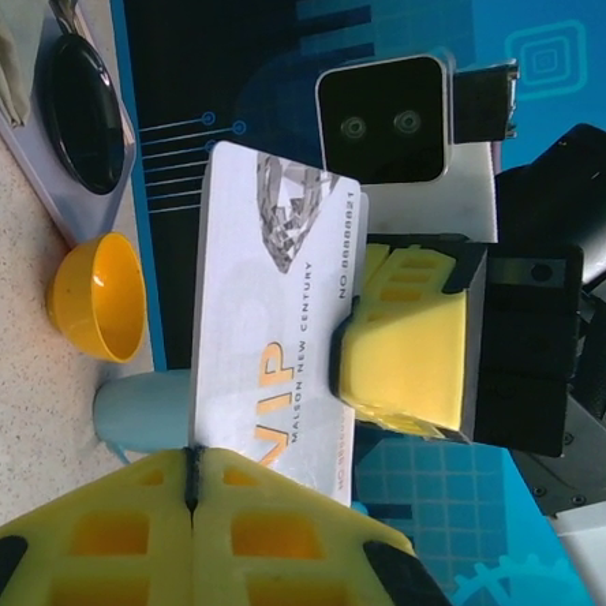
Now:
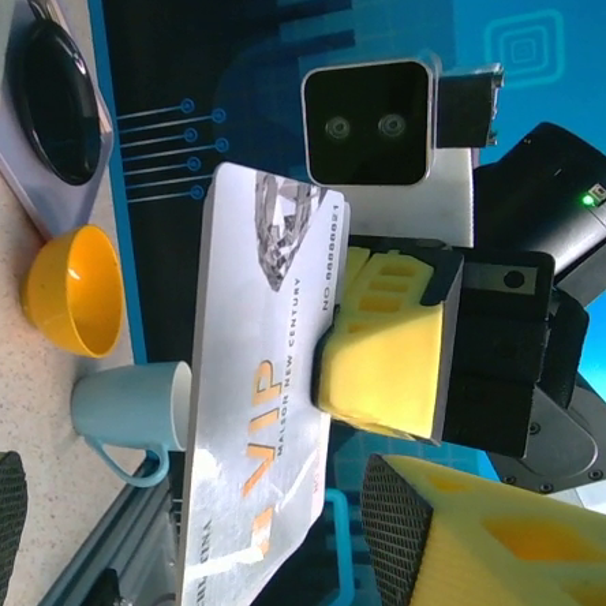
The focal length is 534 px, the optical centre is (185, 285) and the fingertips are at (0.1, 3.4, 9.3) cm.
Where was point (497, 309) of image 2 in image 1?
[525, 303]
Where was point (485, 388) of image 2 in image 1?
[515, 384]
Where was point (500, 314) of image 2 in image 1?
[528, 309]
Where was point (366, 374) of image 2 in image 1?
[387, 362]
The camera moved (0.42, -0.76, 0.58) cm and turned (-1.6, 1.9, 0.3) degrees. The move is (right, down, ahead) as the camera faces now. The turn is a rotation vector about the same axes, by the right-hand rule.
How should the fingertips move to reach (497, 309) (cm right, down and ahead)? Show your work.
Match in image 1: (525, 303)
Lens distortion: small
With the camera's turn undone = (525, 303) rotated by (1.6, -1.9, -0.3) degrees = (501, 286)
Parallax in y = 286 - 309 = -23 px
Pixels from centre = 286 - 285 = 1 px
Depth = (focal length · move down - pixels from centre · move ahead) / parallax = (534 · (-0.76) - 1 · 0.58) / (-23) = (-405.84 - 0.58) / (-23) = -406.42 / (-23) = 17.7 cm
Right of the camera ≈ 10.5 cm
Down from the camera ≈ 0.8 cm
From the fingertips = (right, down, depth) - fingertips = (10.5, 0.8, 17.7) - (0.1, 3.4, 9.3) = (10.4, -2.6, 8.4) cm
Between the fingers? no
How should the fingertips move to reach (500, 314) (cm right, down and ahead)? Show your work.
Match in image 1: (528, 309)
Lens distortion: small
With the camera's turn undone = (528, 309) rotated by (1.6, -1.9, -0.3) degrees = (503, 292)
Parallax in y = 292 - 314 = -22 px
Pixels from centre = 292 - 285 = 7 px
Depth = (focal length · move down - pixels from centre · move ahead) / parallax = (534 · (-0.76) - 7 · 0.58) / (-22) = (-405.84 - 4.06) / (-22) = -409.9 / (-22) = 18.6 cm
Right of the camera = (x - centre x) · depth / focal length = (500 - 185) · 18.6 / 534 = 11.0 cm
Down from the camera = (y - centre y) · depth / focal length = (314 - 285) · 18.6 / 534 = 1.0 cm
From the fingertips = (right, down, depth) - fingertips = (11.0, 1.0, 18.6) - (0.1, 3.4, 9.3) = (10.9, -2.4, 9.3) cm
Between the fingers? no
